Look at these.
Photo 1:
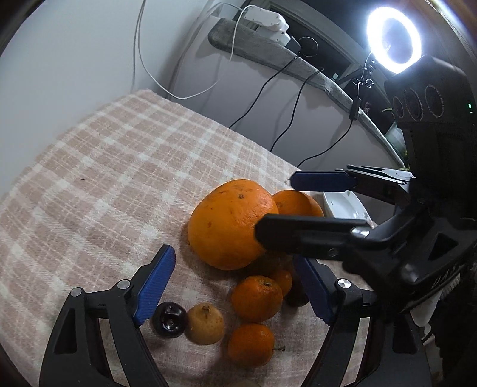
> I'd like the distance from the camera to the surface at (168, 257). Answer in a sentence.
From where the picture was taken, the surface at (168, 257) is about 10.4cm away.
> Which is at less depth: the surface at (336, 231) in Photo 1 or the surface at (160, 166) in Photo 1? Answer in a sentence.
In the depth comparison of the surface at (336, 231) in Photo 1 and the surface at (160, 166) in Photo 1, the closer one is the surface at (336, 231) in Photo 1.
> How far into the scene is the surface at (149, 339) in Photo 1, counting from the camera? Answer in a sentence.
The range from the camera to the surface at (149, 339) in Photo 1 is 8.3cm.
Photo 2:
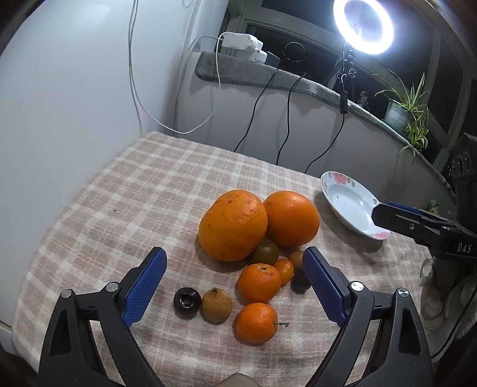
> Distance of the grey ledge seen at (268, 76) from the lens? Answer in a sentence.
From where the picture was taken, the grey ledge seen at (268, 76) is about 39.0cm away.
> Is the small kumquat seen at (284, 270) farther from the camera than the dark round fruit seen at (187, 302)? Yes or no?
Yes.
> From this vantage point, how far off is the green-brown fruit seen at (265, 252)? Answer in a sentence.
From the look of it, the green-brown fruit seen at (265, 252) is 17.7cm from the camera.
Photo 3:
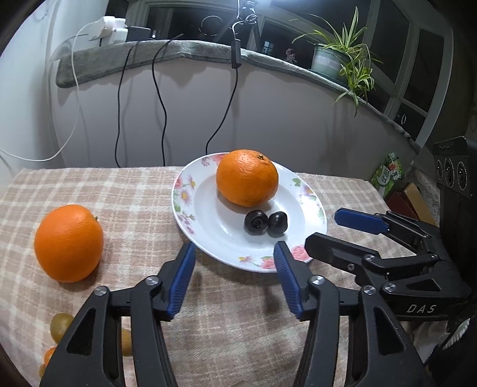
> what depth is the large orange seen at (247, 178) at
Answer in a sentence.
In this image, the depth of the large orange seen at (247, 178) is roughly 18.6cm.
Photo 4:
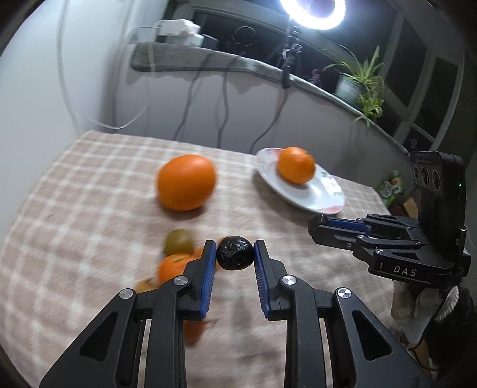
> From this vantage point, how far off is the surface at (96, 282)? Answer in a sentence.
From the viewpoint of this photo, the surface at (96, 282) is 11.7cm away.
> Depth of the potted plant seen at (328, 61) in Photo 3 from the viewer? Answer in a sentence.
The potted plant seen at (328, 61) in Photo 3 lies at roughly 37.0cm from the camera.
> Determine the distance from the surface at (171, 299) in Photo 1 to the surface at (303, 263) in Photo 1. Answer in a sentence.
The distance from the surface at (171, 299) in Photo 1 to the surface at (303, 263) in Photo 1 is 9.2cm.
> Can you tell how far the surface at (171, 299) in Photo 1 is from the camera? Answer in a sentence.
The surface at (171, 299) in Photo 1 is at a depth of 11.0cm.
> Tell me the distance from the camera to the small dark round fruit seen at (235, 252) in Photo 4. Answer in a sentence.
The depth at the small dark round fruit seen at (235, 252) in Photo 4 is 11.2cm.
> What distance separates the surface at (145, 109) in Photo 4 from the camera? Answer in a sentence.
The distance from the camera to the surface at (145, 109) in Photo 4 is 42.6cm.
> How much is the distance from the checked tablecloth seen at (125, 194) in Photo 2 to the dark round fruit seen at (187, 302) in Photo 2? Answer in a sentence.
distance from the checked tablecloth seen at (125, 194) in Photo 2 to the dark round fruit seen at (187, 302) in Photo 2 is roughly 16.6cm
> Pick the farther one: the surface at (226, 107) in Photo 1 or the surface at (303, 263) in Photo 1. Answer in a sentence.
From the camera's viewpoint, the farther of the surface at (226, 107) in Photo 1 and the surface at (303, 263) in Photo 1 is the surface at (226, 107) in Photo 1.
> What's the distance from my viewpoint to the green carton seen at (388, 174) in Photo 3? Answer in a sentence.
The estimated depth of the green carton seen at (388, 174) in Photo 3 from the camera is 58.7cm.
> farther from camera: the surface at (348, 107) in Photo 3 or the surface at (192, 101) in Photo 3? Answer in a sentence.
Comparing how far the surface at (348, 107) in Photo 3 and the surface at (192, 101) in Photo 3 are from the camera, the farther is the surface at (348, 107) in Photo 3.
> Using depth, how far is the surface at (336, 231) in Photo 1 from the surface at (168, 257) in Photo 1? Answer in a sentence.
The actual distance between the surface at (336, 231) in Photo 1 and the surface at (168, 257) in Photo 1 is close to 9.4cm.
